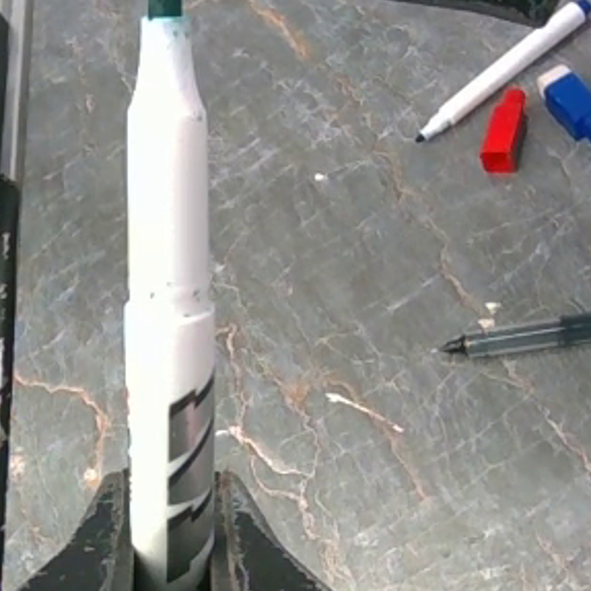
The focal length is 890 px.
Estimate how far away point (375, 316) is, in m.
0.34
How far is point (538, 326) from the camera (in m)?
0.30
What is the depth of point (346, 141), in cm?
39.0
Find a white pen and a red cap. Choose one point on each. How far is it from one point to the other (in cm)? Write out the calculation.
White pen: at (456, 114), depth ≈ 36.1 cm
Red cap: at (503, 138), depth ≈ 33.6 cm
Offset in the image plane ≈ 2.0 cm
Depth offset = 36.1 - 33.6 = 2.5 cm
Straight-line distance = √(offset in the image plane² + depth offset²) = √(2.0² + 2.5²) = 3.2 cm
